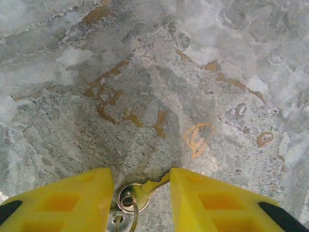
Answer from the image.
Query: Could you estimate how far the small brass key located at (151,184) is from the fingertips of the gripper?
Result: 0.8 centimeters.
